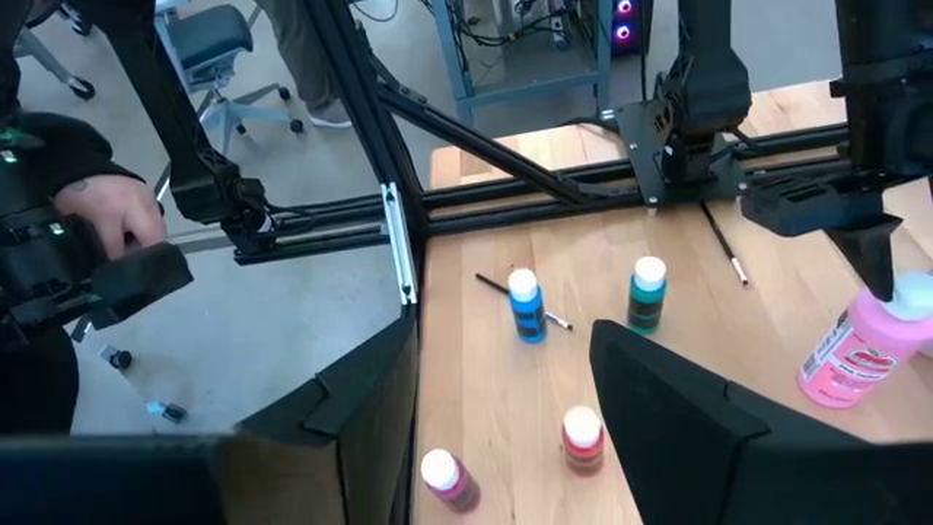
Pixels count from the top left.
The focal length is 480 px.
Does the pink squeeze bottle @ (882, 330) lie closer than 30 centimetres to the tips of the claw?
no
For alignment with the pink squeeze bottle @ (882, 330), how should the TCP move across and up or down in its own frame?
right: 28.1 centimetres; down: 10.6 centimetres
